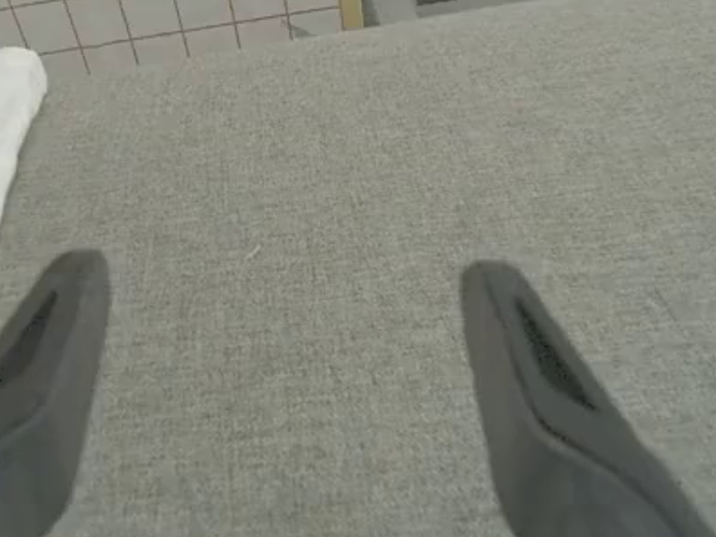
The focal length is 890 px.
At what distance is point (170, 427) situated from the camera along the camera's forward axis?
0.550ft

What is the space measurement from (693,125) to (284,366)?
12.3cm

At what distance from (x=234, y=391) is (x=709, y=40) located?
179 millimetres

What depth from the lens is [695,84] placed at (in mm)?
245

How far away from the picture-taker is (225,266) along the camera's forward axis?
20.1cm

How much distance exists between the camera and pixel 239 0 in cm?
77.9

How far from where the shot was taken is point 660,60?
0.848ft

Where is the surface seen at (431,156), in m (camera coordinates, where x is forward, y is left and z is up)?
(0.228, -0.019, 0.029)

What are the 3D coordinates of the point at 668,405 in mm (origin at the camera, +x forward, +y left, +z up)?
(164, -53, -23)

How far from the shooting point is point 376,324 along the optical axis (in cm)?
18.3

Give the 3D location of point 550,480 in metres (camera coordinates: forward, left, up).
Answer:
(0.083, -0.017, -0.019)

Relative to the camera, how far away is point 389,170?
0.736 feet

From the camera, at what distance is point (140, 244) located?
0.211 m

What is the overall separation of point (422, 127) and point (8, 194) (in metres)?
0.115

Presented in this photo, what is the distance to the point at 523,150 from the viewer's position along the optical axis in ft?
0.744
